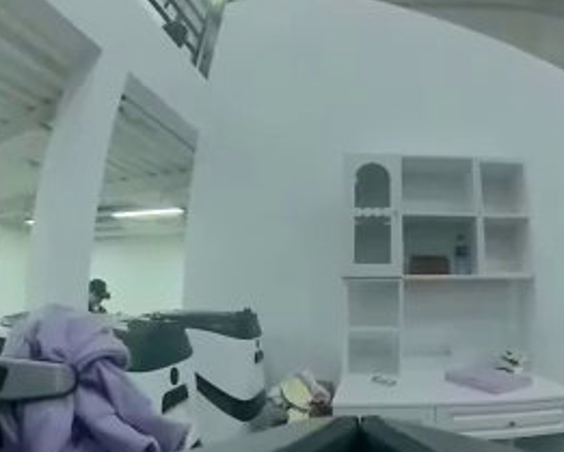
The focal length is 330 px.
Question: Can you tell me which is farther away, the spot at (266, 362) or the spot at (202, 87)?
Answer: the spot at (202, 87)

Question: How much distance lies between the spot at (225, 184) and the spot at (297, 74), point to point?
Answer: 97 cm

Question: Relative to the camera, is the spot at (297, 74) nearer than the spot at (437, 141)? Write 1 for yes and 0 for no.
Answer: 0

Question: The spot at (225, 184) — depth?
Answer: 236 cm

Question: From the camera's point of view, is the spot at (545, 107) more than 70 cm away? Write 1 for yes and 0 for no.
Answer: 1

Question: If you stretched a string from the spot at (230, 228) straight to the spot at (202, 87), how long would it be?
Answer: 121 cm

